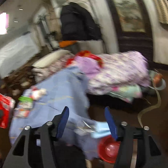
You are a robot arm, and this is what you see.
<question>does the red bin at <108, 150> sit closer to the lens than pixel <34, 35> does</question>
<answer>yes</answer>
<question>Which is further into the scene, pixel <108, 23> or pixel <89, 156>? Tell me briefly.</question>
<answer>It's pixel <108, 23>.</answer>
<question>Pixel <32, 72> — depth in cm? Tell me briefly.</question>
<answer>Roughly 163.6 cm from the viewpoint.</answer>
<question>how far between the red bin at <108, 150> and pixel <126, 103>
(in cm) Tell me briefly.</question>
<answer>Best guess: 53.2 cm.</answer>
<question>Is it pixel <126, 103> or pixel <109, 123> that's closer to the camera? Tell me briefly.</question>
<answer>Looks like pixel <109, 123>.</answer>
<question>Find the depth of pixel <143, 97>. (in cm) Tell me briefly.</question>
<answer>Maybe 73.0 cm.</answer>
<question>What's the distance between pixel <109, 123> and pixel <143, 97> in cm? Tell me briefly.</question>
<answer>Somewhere around 91.7 cm.</answer>
